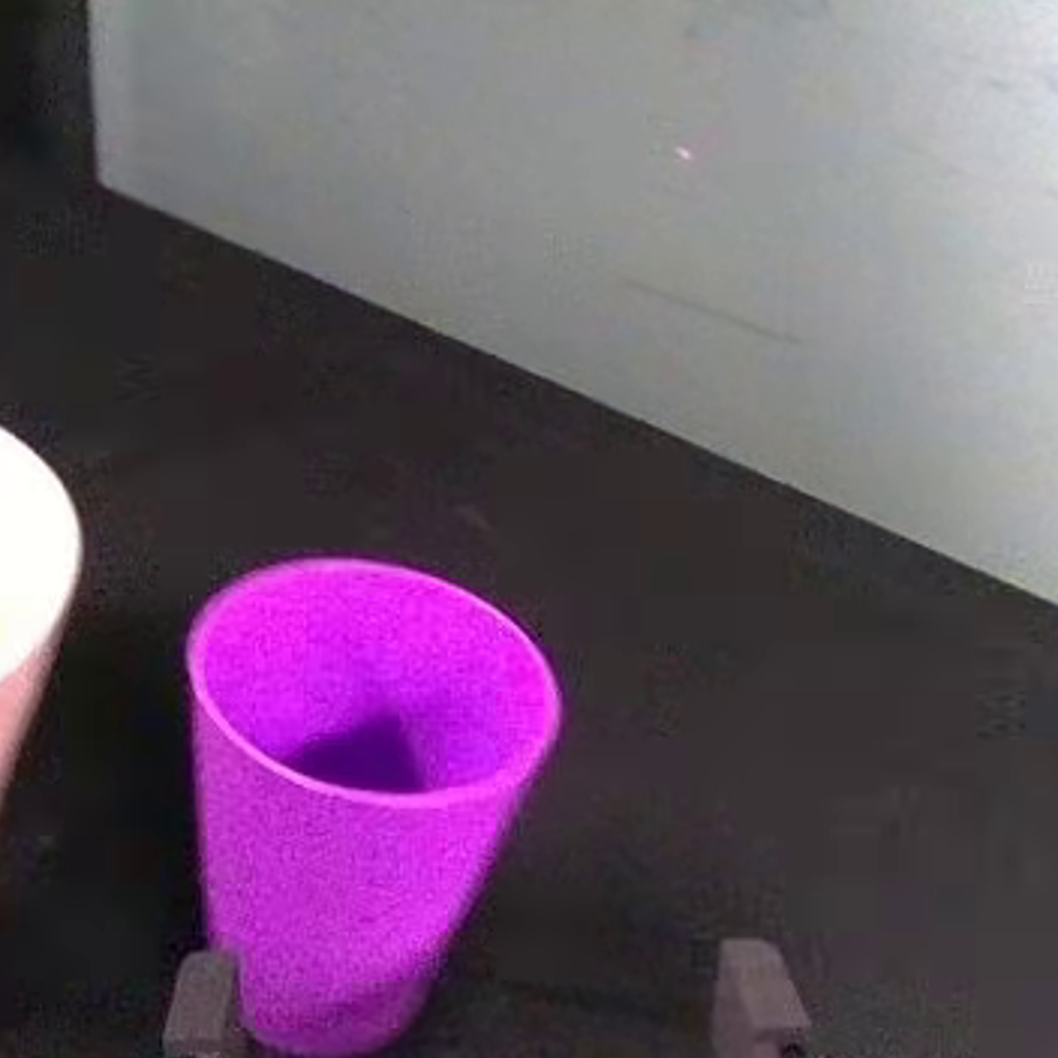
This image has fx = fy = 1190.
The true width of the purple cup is 0.059 m.
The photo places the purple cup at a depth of 0.250 m.
